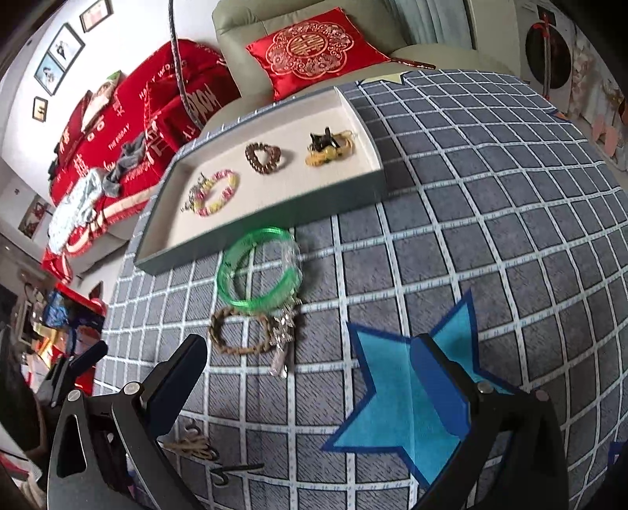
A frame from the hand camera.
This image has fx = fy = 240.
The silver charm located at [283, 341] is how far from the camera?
about 0.160 meters
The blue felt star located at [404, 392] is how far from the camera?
about 0.123 meters
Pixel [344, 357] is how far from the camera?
about 0.147 meters
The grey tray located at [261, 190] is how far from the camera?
about 0.251 meters
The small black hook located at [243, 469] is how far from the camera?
about 0.129 meters
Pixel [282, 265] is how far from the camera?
about 0.198 meters
